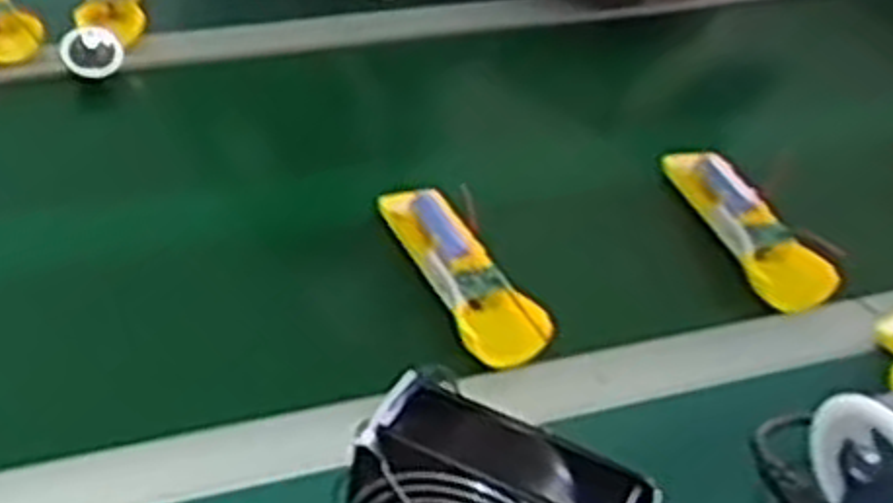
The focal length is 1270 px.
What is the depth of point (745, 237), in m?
0.84
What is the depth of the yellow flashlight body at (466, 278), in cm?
80.1
